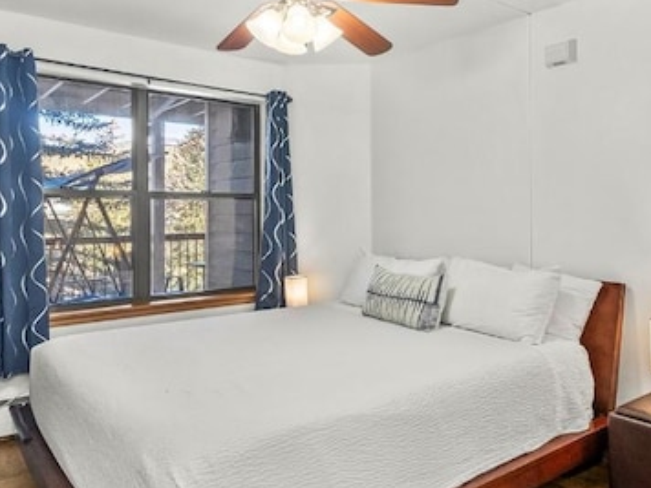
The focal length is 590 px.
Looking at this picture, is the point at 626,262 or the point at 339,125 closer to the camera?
the point at 626,262

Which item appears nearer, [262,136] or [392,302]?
[392,302]

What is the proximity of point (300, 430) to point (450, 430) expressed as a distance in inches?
26.2

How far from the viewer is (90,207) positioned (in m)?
4.24

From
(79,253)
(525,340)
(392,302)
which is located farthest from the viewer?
(79,253)

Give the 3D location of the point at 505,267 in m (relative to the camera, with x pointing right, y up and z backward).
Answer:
(1.13, -0.15, -3.53)

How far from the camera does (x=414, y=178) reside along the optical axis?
437 cm

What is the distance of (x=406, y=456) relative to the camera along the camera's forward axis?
2.12 meters

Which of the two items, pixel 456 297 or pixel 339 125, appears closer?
pixel 456 297

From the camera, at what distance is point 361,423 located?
2027mm

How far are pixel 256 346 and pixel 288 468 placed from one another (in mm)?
1116

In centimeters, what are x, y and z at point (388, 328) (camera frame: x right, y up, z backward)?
(36, -47, -324)

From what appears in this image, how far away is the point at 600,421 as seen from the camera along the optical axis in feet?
9.27

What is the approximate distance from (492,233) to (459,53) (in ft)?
4.18

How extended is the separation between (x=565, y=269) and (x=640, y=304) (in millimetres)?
484

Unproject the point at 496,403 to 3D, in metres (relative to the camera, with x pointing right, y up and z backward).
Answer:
(0.73, -0.67, -2.41)

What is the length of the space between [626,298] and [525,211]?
82cm

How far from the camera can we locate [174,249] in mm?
4546

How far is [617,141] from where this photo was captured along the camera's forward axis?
2961 millimetres

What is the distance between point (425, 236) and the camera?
14.1 feet

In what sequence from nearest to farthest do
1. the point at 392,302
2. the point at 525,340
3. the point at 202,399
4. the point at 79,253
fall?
the point at 202,399, the point at 525,340, the point at 392,302, the point at 79,253

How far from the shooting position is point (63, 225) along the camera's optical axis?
4177 mm

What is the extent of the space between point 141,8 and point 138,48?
2.10ft
